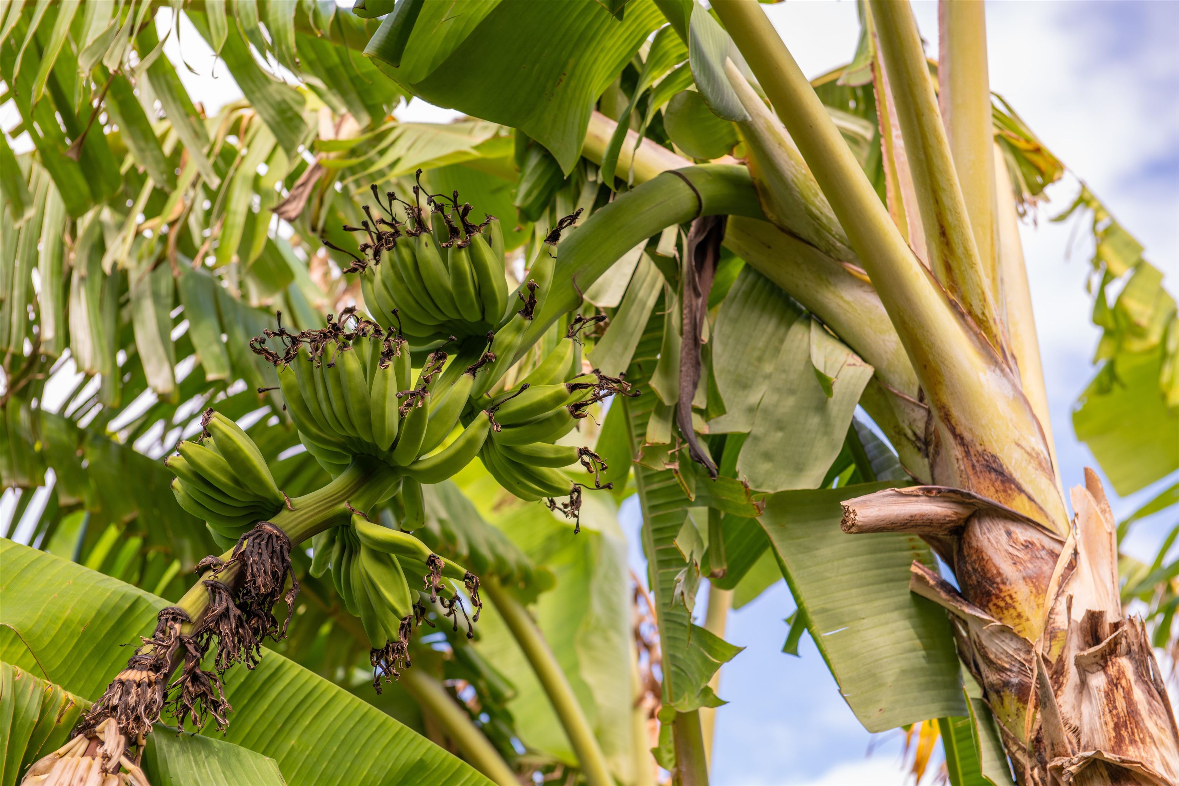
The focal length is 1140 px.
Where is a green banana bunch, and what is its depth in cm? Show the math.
Pixel: (376, 400)
Edge pixels: (251, 345), (482, 442)
Size in pixels = √((482 − 251)² + (442 − 345)²) = 251 px
Actual size ≈ 30.4 cm
Distance from the camera = focal length × actual size ÷ size in pixels = 1140 × 30.4 ÷ 251 = 138.1 cm
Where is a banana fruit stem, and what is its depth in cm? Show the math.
Pixel: (311, 516)
Edge pixels: (179, 606), (387, 464)
Size in pixels = √((387 − 179)² + (606 − 464)²) = 252 px
Actual size ≈ 30.1 cm
Distance from the camera = focal length × actual size ÷ size in pixels = 1140 × 30.1 ÷ 252 = 136.2 cm
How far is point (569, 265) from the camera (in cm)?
162.9
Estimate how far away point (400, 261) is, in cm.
148.5
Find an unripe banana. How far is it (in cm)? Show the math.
Pixel: (355, 389)
Edge pixels: (345, 344), (365, 441)
Size in pixels = √((365 − 345)² + (441 − 344)²) = 99 px
Actual size ≈ 11.7 cm
Distance from the camera = focal length × actual size ÷ size in pixels = 1140 × 11.7 ÷ 99 = 134.7 cm
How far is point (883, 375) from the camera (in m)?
1.955
